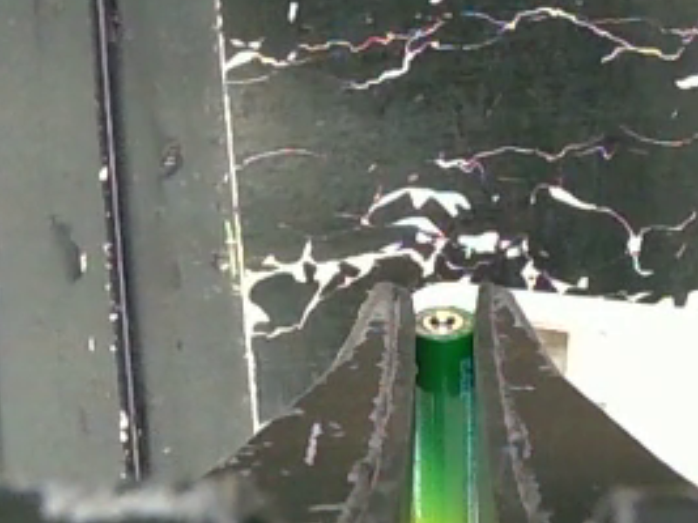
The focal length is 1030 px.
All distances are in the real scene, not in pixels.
point (641, 422) to point (662, 262) dist:
10 inches
point (84, 129) to point (98, 260) dist:
2 inches
point (103, 179) to point (356, 213) dist:
4 inches
sensor-to-point (139, 254) distance:
15 inches
camera-to-point (356, 213) distance:
15 inches
point (662, 262) z-depth:
15 inches
point (641, 422) depth (from camera):
6 inches
point (98, 260) distance from lens:
15 inches
